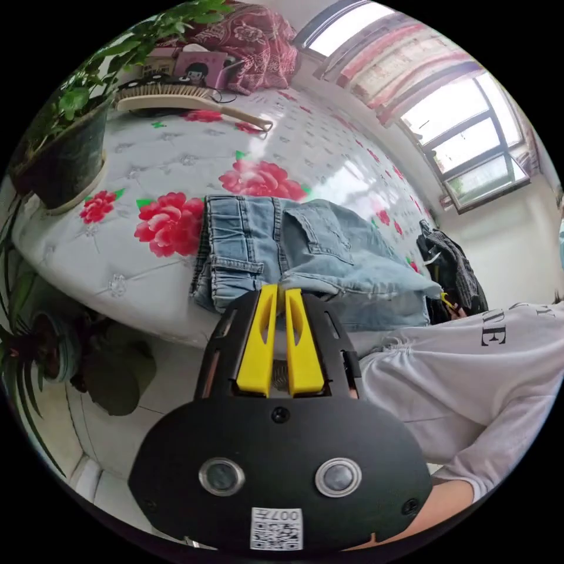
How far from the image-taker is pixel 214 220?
20.1 centimetres

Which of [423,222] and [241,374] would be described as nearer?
[241,374]

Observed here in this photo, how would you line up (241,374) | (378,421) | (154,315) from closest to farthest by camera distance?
(378,421)
(241,374)
(154,315)

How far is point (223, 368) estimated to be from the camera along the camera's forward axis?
6.5 cm

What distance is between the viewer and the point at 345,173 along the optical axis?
0.518 m

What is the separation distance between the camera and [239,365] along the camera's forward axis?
67 mm

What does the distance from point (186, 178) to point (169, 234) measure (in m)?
0.125

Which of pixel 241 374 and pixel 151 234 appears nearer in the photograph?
pixel 241 374

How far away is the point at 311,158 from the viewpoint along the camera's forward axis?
1.411 feet

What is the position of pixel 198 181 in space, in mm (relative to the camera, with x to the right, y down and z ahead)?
(-155, -192, 241)

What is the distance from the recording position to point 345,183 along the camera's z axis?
0.489 m

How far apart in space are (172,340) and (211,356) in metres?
0.178

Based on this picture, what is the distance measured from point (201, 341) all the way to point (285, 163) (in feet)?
1.464

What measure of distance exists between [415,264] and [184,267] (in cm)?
90.6

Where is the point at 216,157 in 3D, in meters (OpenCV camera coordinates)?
(-0.143, -0.273, 0.269)

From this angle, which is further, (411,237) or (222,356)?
(411,237)

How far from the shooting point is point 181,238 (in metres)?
0.209

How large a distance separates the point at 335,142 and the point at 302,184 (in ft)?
1.733

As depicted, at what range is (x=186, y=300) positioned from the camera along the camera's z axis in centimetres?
19.5

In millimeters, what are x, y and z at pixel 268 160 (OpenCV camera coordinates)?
(-39, -310, 334)

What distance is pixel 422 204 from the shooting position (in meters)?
1.366

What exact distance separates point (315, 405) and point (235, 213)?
0.763 ft

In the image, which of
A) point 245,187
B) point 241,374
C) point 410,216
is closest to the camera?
point 241,374
